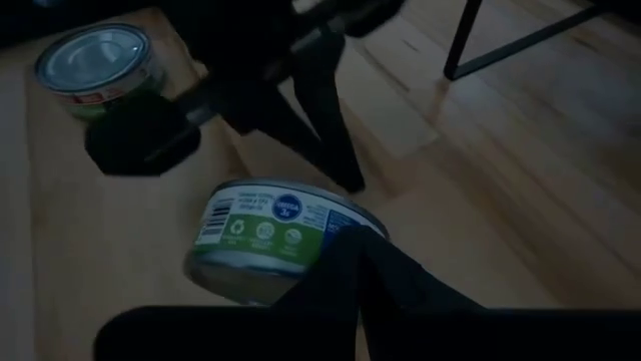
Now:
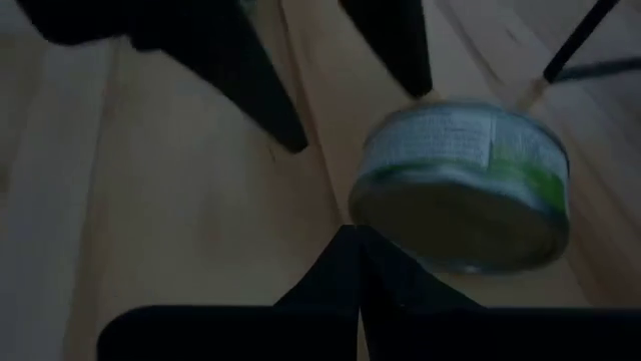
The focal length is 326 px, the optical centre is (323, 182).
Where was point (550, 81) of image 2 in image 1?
[451, 78]
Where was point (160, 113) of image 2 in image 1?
[93, 201]
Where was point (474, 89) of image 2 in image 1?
[388, 102]
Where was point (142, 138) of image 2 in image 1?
[79, 232]
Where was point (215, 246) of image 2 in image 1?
hidden
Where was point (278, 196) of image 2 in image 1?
hidden
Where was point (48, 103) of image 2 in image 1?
out of view
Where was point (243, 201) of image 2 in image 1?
hidden
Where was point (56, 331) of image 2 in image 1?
out of view
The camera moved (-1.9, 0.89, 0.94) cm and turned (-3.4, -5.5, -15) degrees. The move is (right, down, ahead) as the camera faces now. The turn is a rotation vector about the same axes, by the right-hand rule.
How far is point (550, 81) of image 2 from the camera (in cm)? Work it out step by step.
In image 1: (451, 78)
Lens distortion: small
Without the rotation = (451, 78) rotated by (3.4, 5.5, 15) degrees = (518, 95)
Disparity in x = 518 - 550 = -32 px
Pixels from centre = 518 - 323 = 195 px
Depth = (focal length * move right - pixels from centre * move ahead) / disparity = (326 * (-1.9) - 195 * 0.94) / (-32) = (-619.4 - 183.3) / (-32) = -802.7 / (-32) = 25.1 cm
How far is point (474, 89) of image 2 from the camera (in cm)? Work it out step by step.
In image 1: (388, 102)
Lens distortion: small
Without the rotation = (388, 102) rotated by (3.4, 5.5, 15) degrees = (444, 104)
Disparity in x = 444 - 474 = -30 px
Pixels from centre = 444 - 323 = 121 px
Depth = (focal length * move right - pixels from centre * move ahead) / disparity = (326 * (-1.9) - 121 * 0.94) / (-30) = (-619.4 - 113.74) / (-30) = -733.14 / (-30) = 24.4 cm
